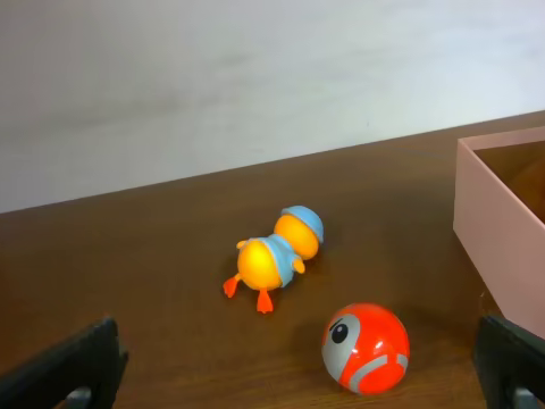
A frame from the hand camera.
- I'm wondering how far the red ball toy at (366, 347) is from the orange-and-blue duck toy at (275, 256). (in inches) A rough figure will do. Answer in a sentence.
- I'd say 5 in.
- I'm wondering how far the spot at pixel (536, 61) is from the spot at pixel (166, 118). (in inches) A rough figure will do. Answer in a sentence.
- I'd say 23 in.
- I'm wondering how far the spot at pixel (425, 364) is from the spot at pixel (97, 89). (in inches) A rough figure will do. Answer in a sentence.
- I'd say 23 in.
- I'm wondering how far the spot at pixel (295, 289) is from the spot at pixel (469, 325). (in inches) A rough figure will do. Answer in a sentence.
- I'd say 6 in.
- Distance of the red ball toy at (366, 347) from the lens? (in inches) A rough figure will do. Answer in a sentence.
- That's 9 in.
- Could you estimate how far the orange-and-blue duck toy at (275, 256) is from the camera? (in inches) A rough figure will do. Tell me briefly.
- About 13 in from the camera.
- What's the z-distance of the spot at pixel (425, 364) from the camera? (in inches) A rough figure will do. Tell me briefly.
- About 10 in.
